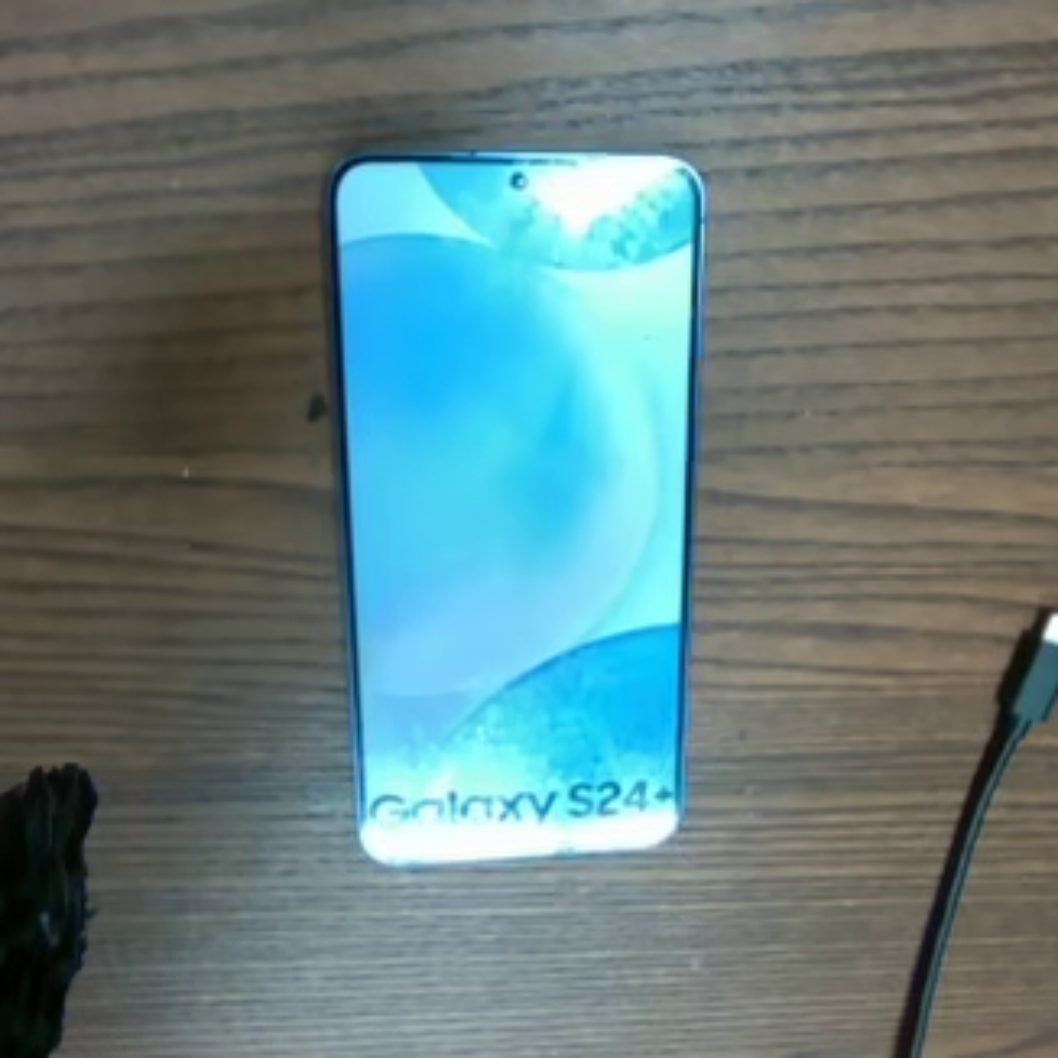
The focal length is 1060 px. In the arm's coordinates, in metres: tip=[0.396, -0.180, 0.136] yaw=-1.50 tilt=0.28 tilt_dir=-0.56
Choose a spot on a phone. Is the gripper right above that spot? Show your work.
Phone: at (517, 258)
Going straight down, the gripper lands at: (498, 492)
Offset right in the picture ≈ 0.004 m
Offset up in the picture ≈ 0.049 m
Picture right, in the arm's axes = (cos(yaw), sin(yaw)) = (cos(-1.50), sin(-1.50)) = (0.071, -0.997)
Picture up, in the arm's axes = (-sin(yaw), cos(yaw)) = (0.997, 0.071)
Move = offset right · picture right + offset up · picture up = 0.004 · (0.071, -0.997) + 0.049 · (0.997, 0.071) = (0.049, -0.001) m
New position = tip + move = (0.396, -0.180) + (0.049, -0.001) = (0.445, -0.181) m
Length of the move = √(0.049² + (-0.001)²) = 0.049 m
Lined up (within 0.02 m)? 0.049 ≥ 0.02, so no
